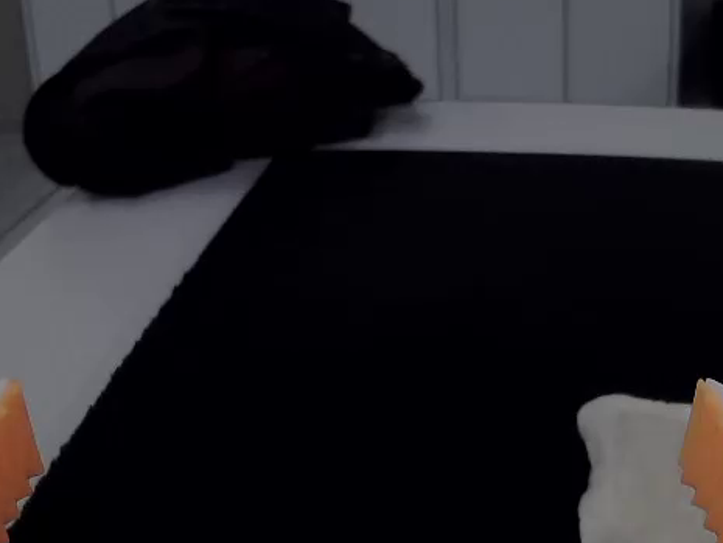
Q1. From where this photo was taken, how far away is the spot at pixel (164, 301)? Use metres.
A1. Looks like 0.638 metres.

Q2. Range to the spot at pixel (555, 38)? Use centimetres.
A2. That's 339.6 centimetres.

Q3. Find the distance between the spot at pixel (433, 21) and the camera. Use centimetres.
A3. Around 345.0 centimetres.

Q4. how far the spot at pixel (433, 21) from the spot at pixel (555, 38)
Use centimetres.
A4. My estimate is 52.1 centimetres.

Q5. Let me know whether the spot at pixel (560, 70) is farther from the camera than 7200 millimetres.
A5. No.

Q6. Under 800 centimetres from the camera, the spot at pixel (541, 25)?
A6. Yes.

